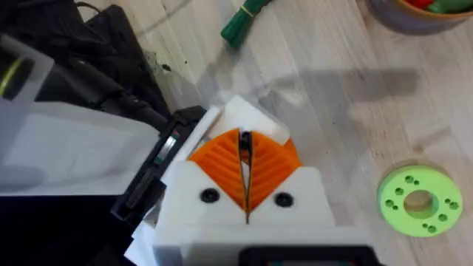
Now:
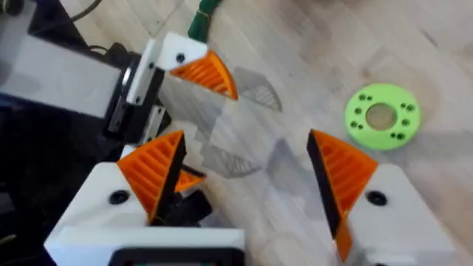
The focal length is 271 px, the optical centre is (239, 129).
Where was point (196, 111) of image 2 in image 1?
hidden
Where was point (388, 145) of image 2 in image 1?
[416, 233]
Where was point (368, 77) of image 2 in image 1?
[419, 153]
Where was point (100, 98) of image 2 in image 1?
[121, 175]
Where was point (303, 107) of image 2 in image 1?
[337, 162]
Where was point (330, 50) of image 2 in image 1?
[389, 111]
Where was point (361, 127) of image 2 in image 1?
[395, 208]
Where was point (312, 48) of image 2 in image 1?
[369, 101]
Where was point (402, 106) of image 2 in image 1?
[446, 200]
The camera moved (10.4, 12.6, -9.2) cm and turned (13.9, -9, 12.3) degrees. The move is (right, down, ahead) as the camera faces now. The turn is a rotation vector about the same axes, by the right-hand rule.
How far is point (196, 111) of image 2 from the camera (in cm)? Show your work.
Match in image 1: hidden, so can't triangulate
Depth by eye: about 48.0 cm
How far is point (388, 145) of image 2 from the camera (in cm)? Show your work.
Match in image 1: (416, 233)
Lens distortion: small
Without the rotation = (416, 233) rotated by (-13.9, 9, -12.3) degrees = (547, 281)
Parallax in x = 547 - 388 = 159 px
Pixels from centre = 547 - 239 = 308 px
Depth = (focal length * move right - pixels from centre * move ahead) / parallax = (271 * 10.4 - 308 * (-9.2)) / 159 = (2818.4 - (-2833.6)) / 159 = 5652 / 159 = 35.5 cm
